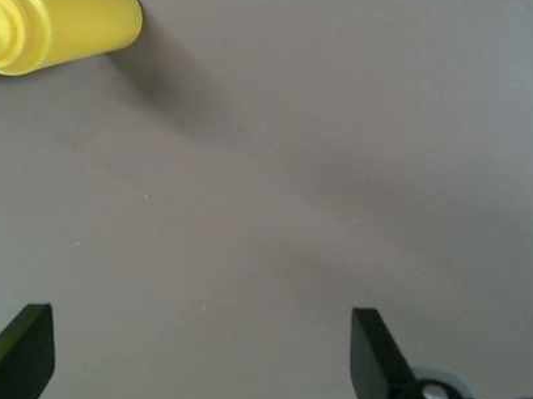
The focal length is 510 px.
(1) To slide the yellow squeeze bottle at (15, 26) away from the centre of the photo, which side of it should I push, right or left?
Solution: right
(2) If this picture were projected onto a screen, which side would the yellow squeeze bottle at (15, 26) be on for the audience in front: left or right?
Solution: left
